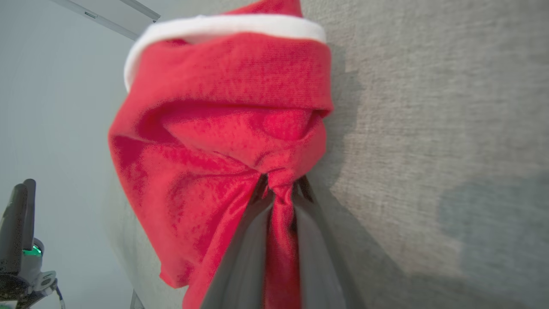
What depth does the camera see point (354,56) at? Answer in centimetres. 10.8 cm.
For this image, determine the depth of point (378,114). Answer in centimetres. 9.5 cm.
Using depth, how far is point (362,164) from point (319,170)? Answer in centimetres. 2.1 cm.
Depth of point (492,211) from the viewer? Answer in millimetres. 66 mm.
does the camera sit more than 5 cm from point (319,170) Yes.
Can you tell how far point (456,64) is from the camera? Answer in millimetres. 80 mm.
